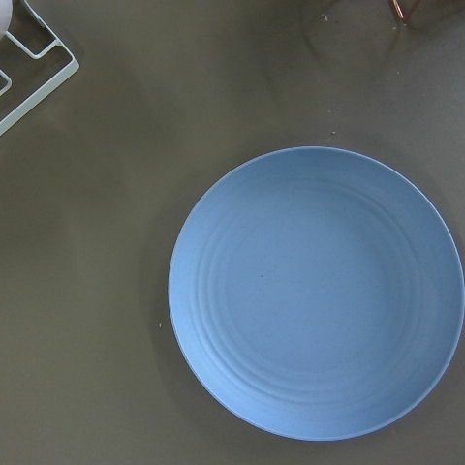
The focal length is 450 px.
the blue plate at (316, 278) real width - 0.227 m
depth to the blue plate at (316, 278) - 0.374 m
